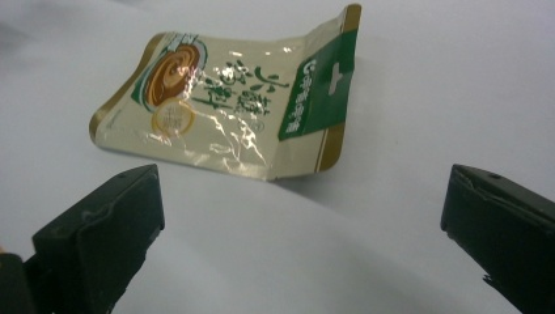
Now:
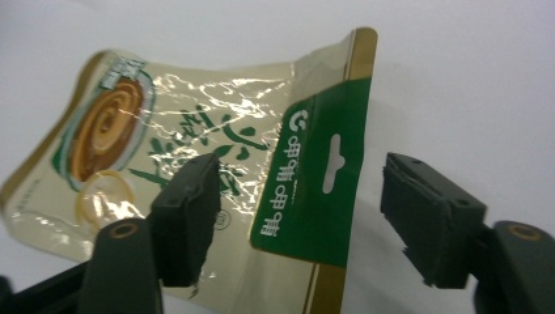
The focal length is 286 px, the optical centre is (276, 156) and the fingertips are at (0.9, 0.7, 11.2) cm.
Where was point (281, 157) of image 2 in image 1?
[297, 89]
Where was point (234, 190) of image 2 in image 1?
[266, 110]
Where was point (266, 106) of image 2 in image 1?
[286, 62]
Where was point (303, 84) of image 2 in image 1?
[311, 46]
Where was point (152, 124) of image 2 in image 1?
[206, 71]
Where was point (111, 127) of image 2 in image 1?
[177, 71]
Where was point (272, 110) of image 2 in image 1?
[291, 64]
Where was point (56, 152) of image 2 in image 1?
[135, 90]
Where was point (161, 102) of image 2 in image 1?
[212, 58]
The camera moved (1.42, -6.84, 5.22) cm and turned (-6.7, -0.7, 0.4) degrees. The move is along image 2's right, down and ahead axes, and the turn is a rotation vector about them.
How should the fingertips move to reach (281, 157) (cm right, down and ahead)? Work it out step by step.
In image 1: (297, 89)
Lens distortion: small
Corrected for the turn = (297, 89) rotated by (6.7, 0.7, -0.4) degrees = (301, 52)
Shift in y = 52 - 157 = -105 px
Pixels from centre = 52 - 156 = -104 px
Depth = (focal length * move down - pixels from centre * move ahead) / shift = (286 * (-6.84) - (-104) * 5.22) / (-105) = (-1956.24 - (-542.88)) / (-105) = -1413.36 / (-105) = 13.5 cm
Right of the camera = (x - centre x) * depth / focal length = (281 - 276) * 13.5 / 286 = 0.2 cm
Down from the camera = (y - centre y) * depth / focal length = (157 - 156) * 13.5 / 286 = 0.0 cm
Offset = (right, down, depth) - fingertips = (0.2, 0.0, 13.5) - (0.9, 0.7, 11.2) = (-0.7, -0.7, 2.3) cm
Would the fingertips close on that exact spot? no
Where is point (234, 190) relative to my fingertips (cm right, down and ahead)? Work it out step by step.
In image 1: (266, 110)
Lens distortion: small
Corrected for the turn = (266, 110) rotated by (6.7, 0.7, -0.4) degrees = (269, 75)
Shift in y = 75 - 190 = -115 px
Pixels from centre = 75 - 156 = -81 px
Depth = (focal length * move down - pixels from centre * move ahead) / shift = (286 * (-6.84) - (-81) * 5.22) / (-115) = (-1956.24 - (-422.82)) / (-115) = -1533.42 / (-115) = 13.3 cm
Right of the camera = (x - centre x) * depth / focal length = (234 - 276) * 13.3 / 286 = -2.0 cm
Down from the camera = (y - centre y) * depth / focal length = (190 - 156) * 13.3 / 286 = 1.6 cm
Offset = (right, down, depth) - fingertips = (-2.0, 1.6, 13.3) - (0.9, 0.7, 11.2) = (-2.9, 0.9, 2.1) cm
Would the fingertips close on that exact spot? no
